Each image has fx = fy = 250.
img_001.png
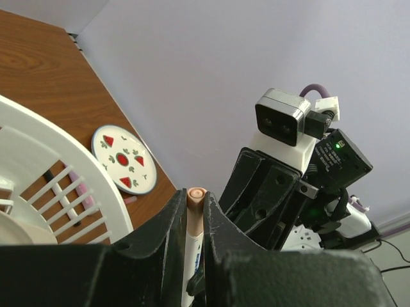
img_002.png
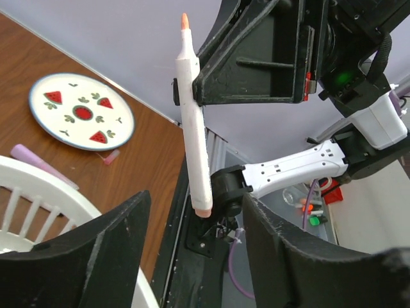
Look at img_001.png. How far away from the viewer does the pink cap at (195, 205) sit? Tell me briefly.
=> The pink cap at (195, 205) sits about 14.0 centimeters away.
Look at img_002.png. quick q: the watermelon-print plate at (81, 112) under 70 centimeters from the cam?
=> Yes
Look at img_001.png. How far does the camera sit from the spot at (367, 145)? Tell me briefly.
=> Its depth is about 67.4 centimeters.
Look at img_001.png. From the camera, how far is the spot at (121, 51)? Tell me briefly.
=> That's 81.0 centimeters.
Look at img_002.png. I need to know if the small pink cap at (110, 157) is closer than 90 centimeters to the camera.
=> Yes
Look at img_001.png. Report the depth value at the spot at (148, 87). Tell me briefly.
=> 81.3 centimeters, roughly.
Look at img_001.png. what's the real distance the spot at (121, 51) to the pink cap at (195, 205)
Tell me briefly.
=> Straight line: 81.4 centimeters.
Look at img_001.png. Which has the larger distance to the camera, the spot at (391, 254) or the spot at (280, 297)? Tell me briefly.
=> The spot at (391, 254) lies farther out.
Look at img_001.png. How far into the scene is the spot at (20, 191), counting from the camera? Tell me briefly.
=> Close to 36.0 centimeters.
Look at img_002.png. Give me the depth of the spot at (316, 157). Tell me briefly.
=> Somewhere near 47.5 centimeters.
